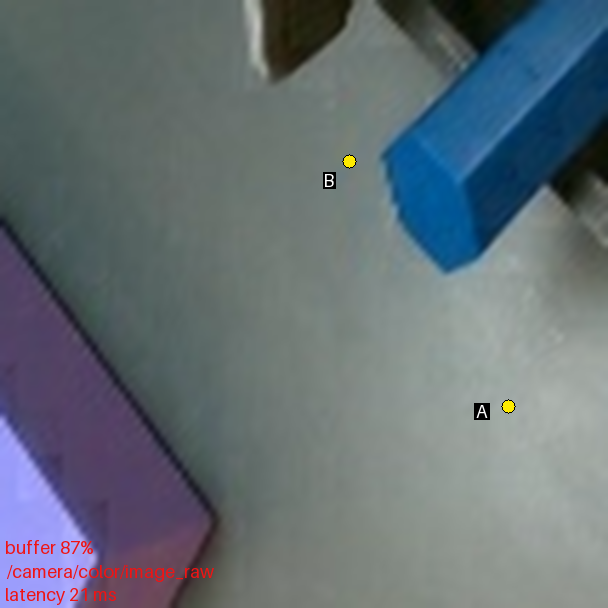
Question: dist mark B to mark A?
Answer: ~6.8 cm

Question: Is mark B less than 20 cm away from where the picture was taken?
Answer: no

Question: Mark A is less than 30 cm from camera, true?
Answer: yes

